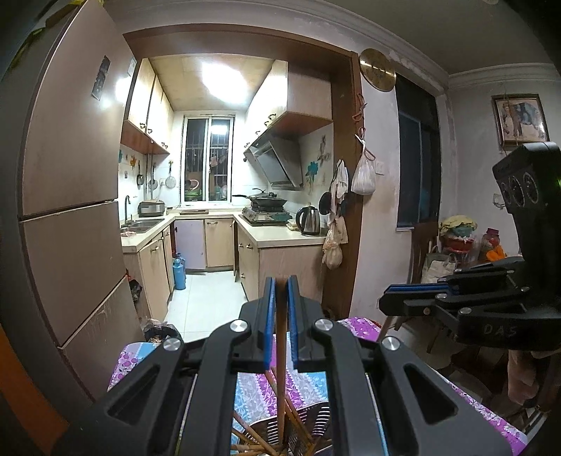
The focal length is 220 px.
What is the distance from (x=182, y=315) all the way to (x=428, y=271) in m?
2.148

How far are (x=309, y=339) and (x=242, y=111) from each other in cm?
345.0

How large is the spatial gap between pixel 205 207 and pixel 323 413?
303.9 centimetres

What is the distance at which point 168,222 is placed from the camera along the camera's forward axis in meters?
2.169

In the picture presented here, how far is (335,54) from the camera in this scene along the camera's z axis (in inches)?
40.07

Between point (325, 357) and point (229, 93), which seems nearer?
point (325, 357)

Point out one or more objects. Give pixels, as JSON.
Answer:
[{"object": "brown wooden chopstick", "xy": [280, 368]}, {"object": "perforated metal utensil holder", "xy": [311, 428]}]

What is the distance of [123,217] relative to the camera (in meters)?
1.794

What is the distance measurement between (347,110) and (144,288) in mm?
1784

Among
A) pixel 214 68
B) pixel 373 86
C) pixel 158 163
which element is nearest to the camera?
pixel 373 86

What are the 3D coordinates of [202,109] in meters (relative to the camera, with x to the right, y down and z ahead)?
(-1.168, -1.819, 2.664)

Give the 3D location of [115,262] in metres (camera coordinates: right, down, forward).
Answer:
(-0.692, 0.127, 0.693)

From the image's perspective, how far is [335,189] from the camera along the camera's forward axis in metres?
1.299

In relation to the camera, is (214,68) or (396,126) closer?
(396,126)

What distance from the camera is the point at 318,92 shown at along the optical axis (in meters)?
1.303

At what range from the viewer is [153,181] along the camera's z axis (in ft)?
8.653

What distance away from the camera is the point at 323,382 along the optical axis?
389mm

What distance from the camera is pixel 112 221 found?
688 mm
